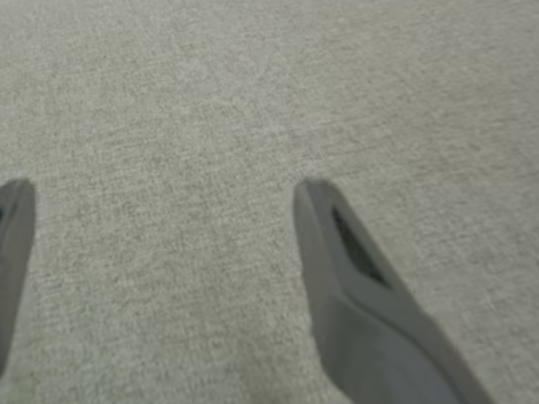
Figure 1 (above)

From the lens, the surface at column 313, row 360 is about 129 mm away.
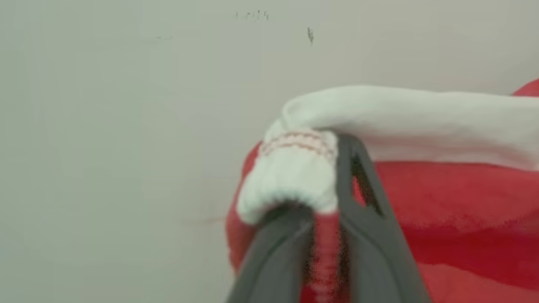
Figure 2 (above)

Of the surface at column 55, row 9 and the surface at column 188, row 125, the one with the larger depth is the surface at column 188, row 125.
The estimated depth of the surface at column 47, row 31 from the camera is 218 mm.
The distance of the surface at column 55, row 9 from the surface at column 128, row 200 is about 106 mm.
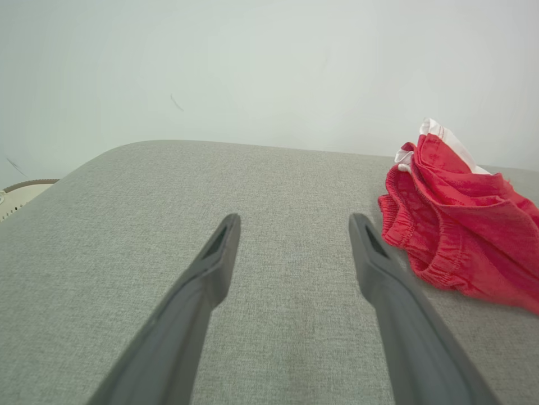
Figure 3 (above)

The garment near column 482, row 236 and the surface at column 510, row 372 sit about 82 mm from each other.
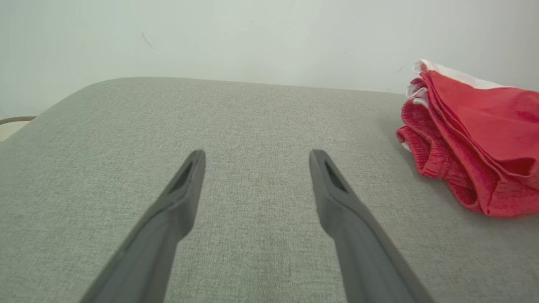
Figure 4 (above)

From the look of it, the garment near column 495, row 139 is 221 mm from the camera.
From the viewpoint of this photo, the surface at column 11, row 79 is 556 mm away.
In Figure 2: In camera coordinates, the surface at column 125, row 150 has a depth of 250 mm.
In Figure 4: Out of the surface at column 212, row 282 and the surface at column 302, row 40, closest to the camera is the surface at column 212, row 282.
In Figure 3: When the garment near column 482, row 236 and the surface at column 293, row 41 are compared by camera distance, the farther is the surface at column 293, row 41.
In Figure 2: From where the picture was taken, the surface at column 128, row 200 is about 260 mm away.
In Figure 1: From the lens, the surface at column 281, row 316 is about 136 mm away.
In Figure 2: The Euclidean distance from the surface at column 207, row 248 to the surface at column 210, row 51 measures 121 mm.
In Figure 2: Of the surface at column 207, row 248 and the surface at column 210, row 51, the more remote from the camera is the surface at column 207, row 248.
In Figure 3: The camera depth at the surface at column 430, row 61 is 479 mm.
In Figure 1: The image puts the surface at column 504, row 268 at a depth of 147 mm.
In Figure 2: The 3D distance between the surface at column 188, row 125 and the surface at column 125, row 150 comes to 35 mm.
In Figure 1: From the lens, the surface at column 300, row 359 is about 130 mm away.
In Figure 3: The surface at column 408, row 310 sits 66 mm from the camera.
